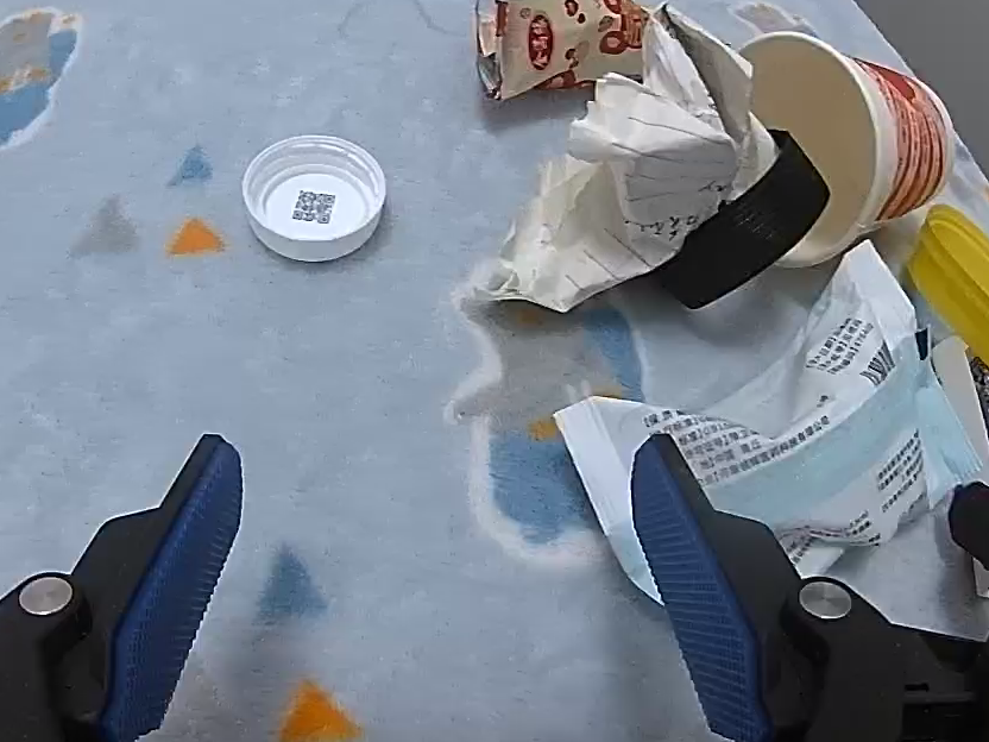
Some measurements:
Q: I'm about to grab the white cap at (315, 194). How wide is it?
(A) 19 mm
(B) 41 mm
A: B
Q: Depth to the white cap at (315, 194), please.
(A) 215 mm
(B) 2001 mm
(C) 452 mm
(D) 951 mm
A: A
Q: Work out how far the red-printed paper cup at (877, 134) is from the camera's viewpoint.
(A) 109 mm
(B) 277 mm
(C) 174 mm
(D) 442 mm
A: C
